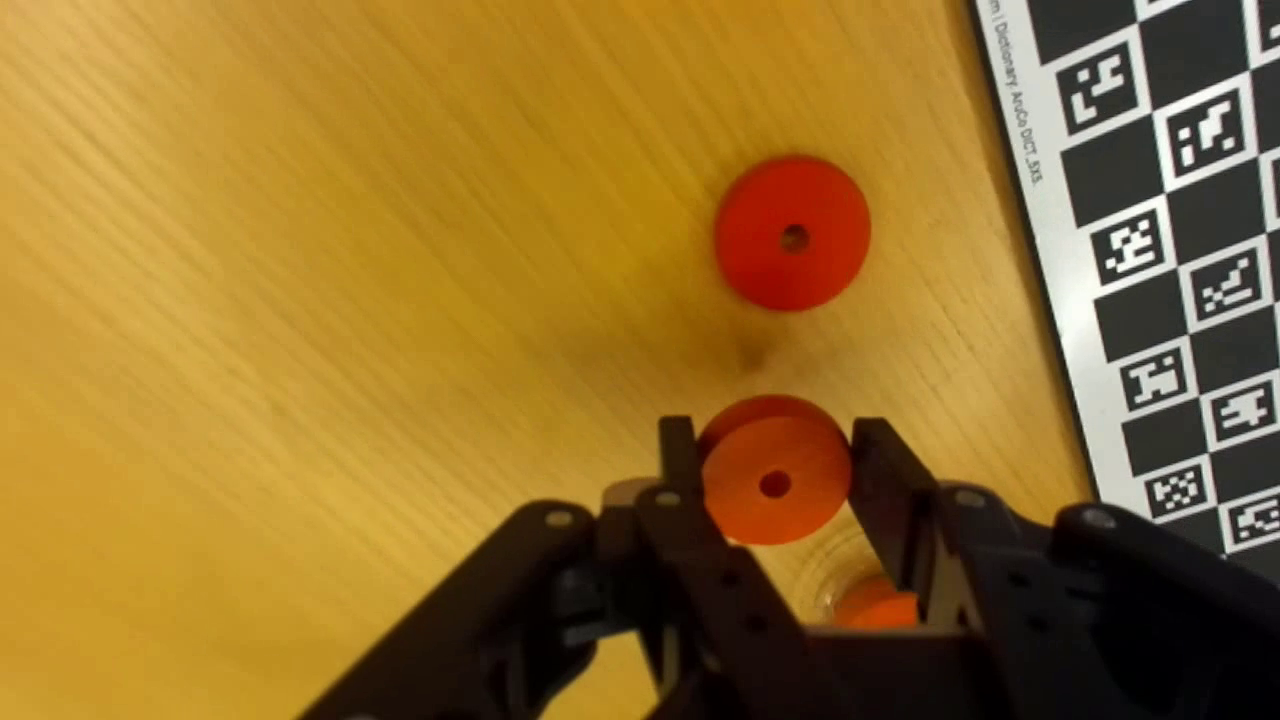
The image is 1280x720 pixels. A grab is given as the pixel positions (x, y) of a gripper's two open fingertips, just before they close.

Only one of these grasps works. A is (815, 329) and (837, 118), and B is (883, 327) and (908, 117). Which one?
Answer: A

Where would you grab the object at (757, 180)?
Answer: [[692, 306], [890, 146]]

